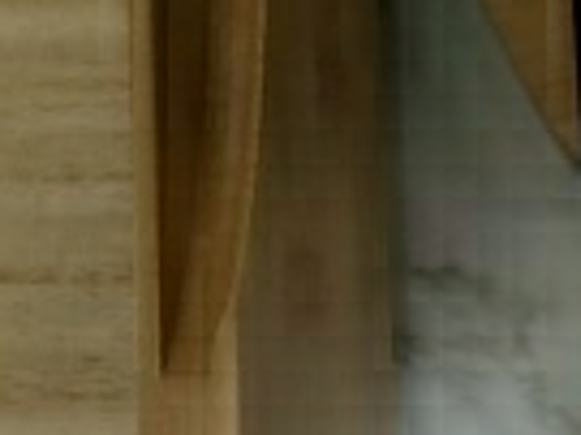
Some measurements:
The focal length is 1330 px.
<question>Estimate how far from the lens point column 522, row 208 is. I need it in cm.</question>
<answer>26.0</answer>
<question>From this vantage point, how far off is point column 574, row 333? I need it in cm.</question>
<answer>25.5</answer>
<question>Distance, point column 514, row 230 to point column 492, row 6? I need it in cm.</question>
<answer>4.4</answer>
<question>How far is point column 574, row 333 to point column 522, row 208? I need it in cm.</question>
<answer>2.7</answer>
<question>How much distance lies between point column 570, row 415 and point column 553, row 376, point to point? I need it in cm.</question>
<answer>0.8</answer>
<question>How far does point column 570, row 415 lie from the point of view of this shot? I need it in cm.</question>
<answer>25.4</answer>
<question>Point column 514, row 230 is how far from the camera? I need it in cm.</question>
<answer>26.0</answer>
